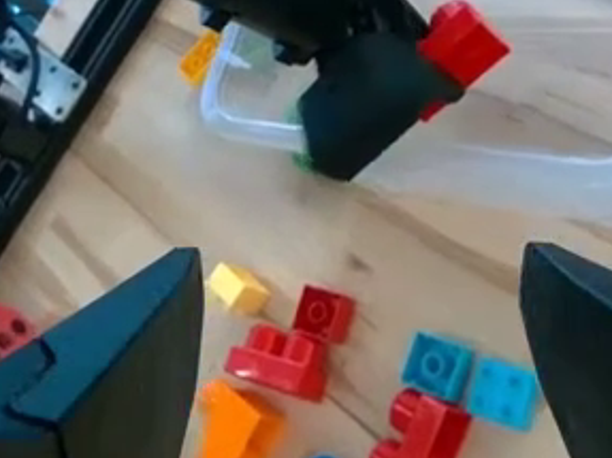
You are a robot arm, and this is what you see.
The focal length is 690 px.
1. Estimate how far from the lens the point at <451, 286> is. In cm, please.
about 44.4 cm
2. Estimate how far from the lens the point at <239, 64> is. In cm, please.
about 47.0 cm
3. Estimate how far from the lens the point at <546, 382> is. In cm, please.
about 9.9 cm
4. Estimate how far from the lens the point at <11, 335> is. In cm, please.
about 61.9 cm
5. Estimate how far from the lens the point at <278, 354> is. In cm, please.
about 47.7 cm
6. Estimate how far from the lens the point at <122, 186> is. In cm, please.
about 64.8 cm
